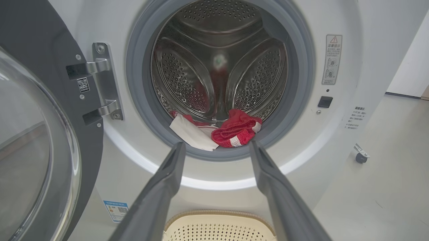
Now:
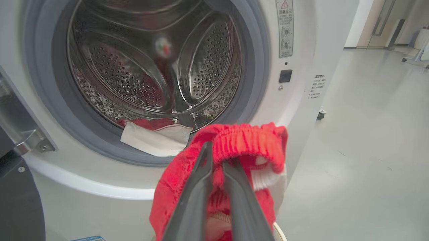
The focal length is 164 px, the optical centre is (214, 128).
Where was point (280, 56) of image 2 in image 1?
[322, 83]
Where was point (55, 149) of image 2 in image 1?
[123, 119]
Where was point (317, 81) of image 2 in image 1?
[357, 113]
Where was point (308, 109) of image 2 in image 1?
[343, 140]
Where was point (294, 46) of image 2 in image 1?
[338, 76]
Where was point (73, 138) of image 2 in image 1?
[138, 115]
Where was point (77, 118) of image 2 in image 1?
[146, 100]
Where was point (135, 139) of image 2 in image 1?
[180, 129]
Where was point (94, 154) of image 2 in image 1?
[148, 131]
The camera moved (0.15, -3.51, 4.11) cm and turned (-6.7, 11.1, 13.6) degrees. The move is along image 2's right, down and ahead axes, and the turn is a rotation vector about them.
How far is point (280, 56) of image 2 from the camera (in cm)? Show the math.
In image 1: (322, 83)
Lens distortion: small
With the camera's turn undone = (322, 83) rotated by (6.7, -11.1, -13.6) degrees = (271, 47)
Parallax in x = 271 - 280 = -9 px, too small to triangulate
Depth ≈ 26.5 cm
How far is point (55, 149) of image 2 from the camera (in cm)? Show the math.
In image 1: (123, 119)
Lens distortion: too large to triangulate
Depth ≈ 24.5 cm
